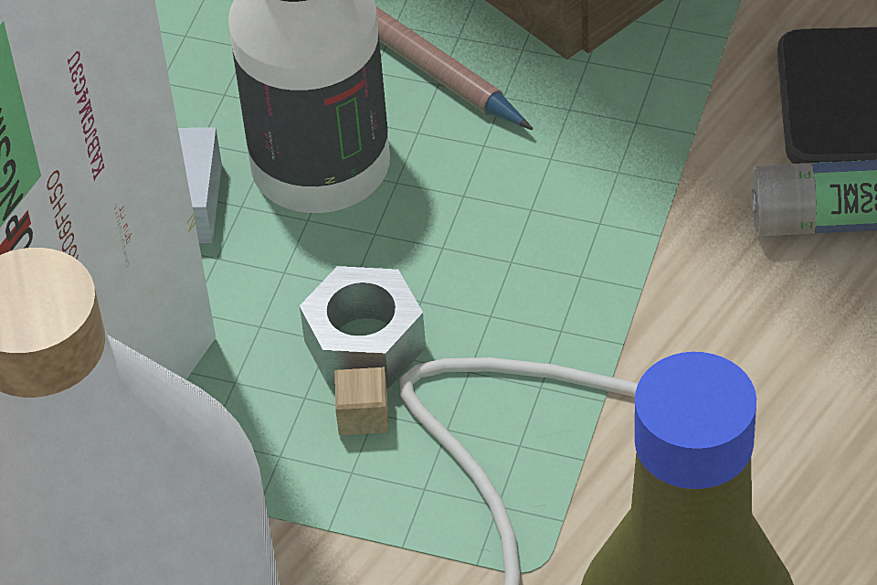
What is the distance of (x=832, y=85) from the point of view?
1041 millimetres

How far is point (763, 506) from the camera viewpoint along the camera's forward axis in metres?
0.928

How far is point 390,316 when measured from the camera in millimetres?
980

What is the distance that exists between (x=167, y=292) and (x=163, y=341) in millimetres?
20

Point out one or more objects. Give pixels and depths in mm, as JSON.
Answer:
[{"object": "battery", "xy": [815, 197], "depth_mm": 985}, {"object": "pen", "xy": [446, 69], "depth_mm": 1053}]

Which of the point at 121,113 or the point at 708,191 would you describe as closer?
the point at 121,113

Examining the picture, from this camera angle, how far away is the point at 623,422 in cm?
95.4

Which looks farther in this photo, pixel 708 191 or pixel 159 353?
pixel 708 191

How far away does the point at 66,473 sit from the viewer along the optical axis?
2.004 ft

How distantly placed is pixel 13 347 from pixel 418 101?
48.4cm

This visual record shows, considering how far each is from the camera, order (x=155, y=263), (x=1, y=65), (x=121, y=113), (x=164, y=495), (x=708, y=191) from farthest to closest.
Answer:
(x=708, y=191)
(x=155, y=263)
(x=121, y=113)
(x=1, y=65)
(x=164, y=495)

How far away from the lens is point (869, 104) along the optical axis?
1.033m

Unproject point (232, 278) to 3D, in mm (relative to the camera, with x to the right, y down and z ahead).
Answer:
(-76, -5, 1004)

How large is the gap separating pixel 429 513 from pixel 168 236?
0.427 ft

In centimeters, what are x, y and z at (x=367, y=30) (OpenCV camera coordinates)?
(-2.5, -9.4, 97.1)

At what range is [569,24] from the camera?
105.3 cm

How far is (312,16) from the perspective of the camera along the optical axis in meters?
0.957

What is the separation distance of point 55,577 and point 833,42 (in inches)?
20.59
